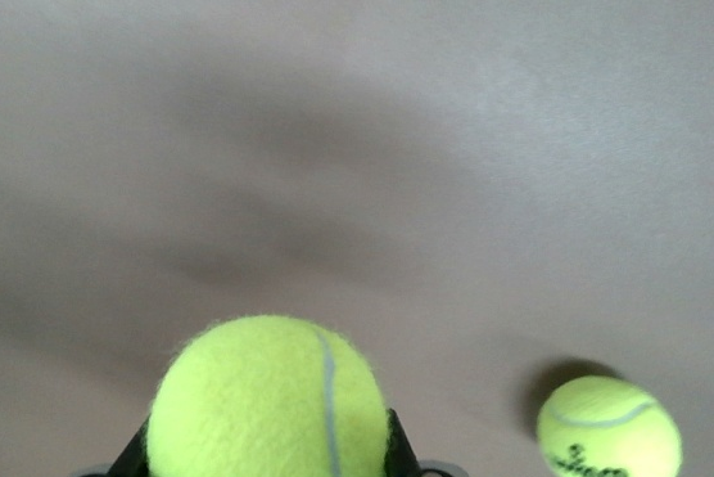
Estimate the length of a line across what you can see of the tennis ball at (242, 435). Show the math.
Physical size: about 5.8 cm
Endpoints: (147, 435), (387, 435)
Size in pixels = 387 - 147 = 240 px
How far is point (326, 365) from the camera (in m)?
0.12
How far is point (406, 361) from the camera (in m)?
0.33
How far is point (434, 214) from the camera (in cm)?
29.8
